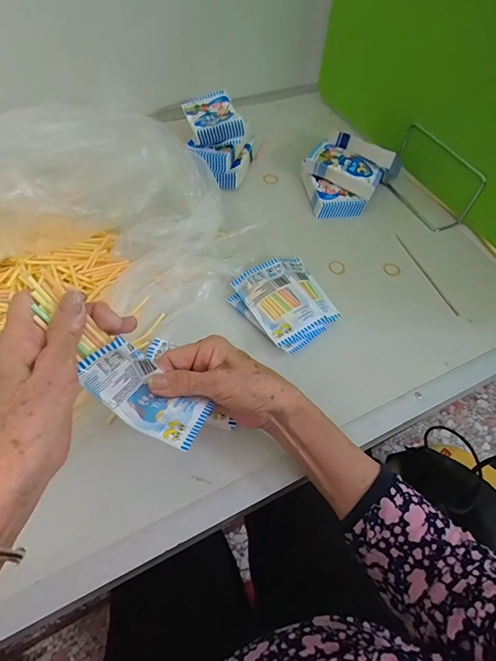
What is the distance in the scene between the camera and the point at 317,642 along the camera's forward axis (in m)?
0.344

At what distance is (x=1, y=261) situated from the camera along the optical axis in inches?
17.48

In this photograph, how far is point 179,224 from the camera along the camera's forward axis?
0.462 metres

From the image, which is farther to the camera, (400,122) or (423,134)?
(400,122)

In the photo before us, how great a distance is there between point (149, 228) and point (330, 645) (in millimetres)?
445

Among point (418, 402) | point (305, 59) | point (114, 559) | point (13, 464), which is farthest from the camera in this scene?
point (305, 59)

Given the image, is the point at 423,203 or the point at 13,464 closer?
the point at 13,464

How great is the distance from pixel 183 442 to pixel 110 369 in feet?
0.259

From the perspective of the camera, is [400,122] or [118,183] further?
[400,122]

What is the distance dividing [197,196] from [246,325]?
168 millimetres

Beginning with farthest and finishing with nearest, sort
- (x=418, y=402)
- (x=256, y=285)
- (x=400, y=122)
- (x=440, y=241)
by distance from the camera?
1. (x=400, y=122)
2. (x=440, y=241)
3. (x=256, y=285)
4. (x=418, y=402)

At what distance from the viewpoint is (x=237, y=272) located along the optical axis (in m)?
0.468

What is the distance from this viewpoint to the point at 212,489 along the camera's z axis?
0.356m

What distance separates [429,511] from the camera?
0.318 metres

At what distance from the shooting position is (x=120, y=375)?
0.983 feet

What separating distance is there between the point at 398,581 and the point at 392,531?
4.1cm

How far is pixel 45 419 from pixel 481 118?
0.512m

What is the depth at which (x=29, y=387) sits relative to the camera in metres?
0.231

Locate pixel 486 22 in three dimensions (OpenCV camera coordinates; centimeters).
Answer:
(22.0, -28.4, 36.1)

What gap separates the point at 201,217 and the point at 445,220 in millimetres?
354

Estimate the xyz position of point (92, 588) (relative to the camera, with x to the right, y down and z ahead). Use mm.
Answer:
(-123, 205, 310)

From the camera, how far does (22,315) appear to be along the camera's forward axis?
26.0 cm

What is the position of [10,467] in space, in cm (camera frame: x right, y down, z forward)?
(-13.3, 7.7, 22.0)
